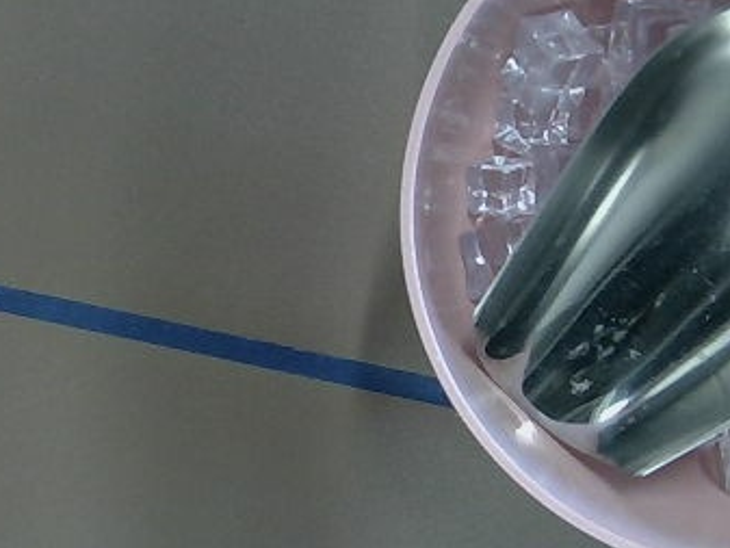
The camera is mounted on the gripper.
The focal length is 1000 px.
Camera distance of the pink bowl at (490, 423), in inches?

11 in.

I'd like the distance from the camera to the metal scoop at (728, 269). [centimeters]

29 cm.

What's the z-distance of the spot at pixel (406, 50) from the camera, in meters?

0.37 m.

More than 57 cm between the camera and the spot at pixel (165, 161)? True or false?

False.

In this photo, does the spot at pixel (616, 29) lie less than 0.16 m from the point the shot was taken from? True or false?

False.

